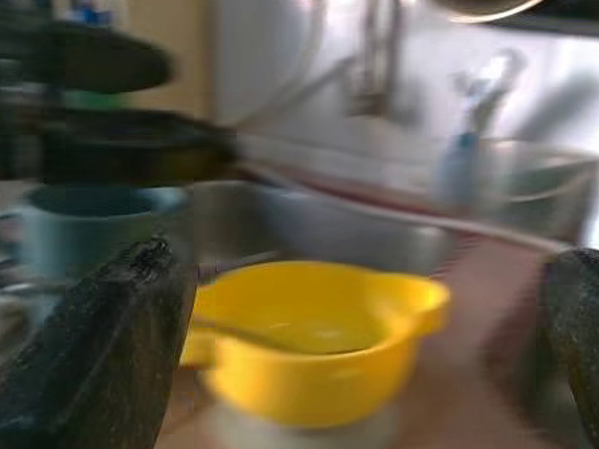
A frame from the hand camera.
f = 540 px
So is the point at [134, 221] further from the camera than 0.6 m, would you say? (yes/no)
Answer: No.
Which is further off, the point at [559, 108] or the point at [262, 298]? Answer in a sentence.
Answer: The farther one is the point at [559, 108].
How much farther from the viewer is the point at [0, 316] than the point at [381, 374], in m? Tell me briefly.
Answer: Approximately 0.073 m.
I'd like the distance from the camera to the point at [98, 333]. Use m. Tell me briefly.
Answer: Roughly 0.064 m from the viewpoint.
